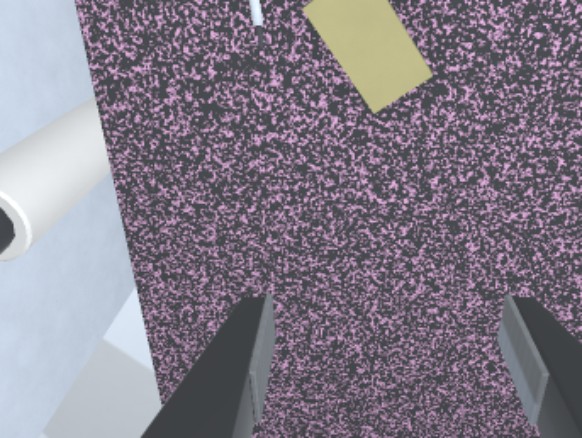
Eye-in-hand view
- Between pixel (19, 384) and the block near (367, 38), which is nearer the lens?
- the block near (367, 38)
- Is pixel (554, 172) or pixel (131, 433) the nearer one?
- pixel (554, 172)
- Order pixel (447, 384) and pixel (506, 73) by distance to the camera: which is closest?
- pixel (506, 73)
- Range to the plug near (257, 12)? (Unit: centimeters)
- 37.8 cm
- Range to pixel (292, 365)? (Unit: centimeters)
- 57.9 cm
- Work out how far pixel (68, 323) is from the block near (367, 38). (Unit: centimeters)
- 94.5 cm
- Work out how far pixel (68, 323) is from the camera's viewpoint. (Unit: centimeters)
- 107.4 cm
